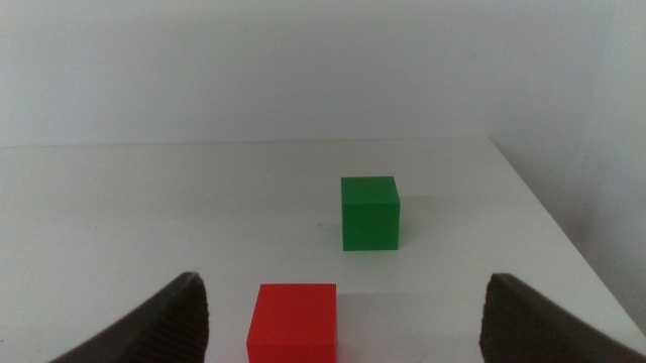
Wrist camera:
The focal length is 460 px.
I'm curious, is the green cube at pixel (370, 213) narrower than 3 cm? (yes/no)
No
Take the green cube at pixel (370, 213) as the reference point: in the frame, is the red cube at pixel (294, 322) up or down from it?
Down
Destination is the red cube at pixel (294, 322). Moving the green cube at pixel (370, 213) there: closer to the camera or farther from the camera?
Closer
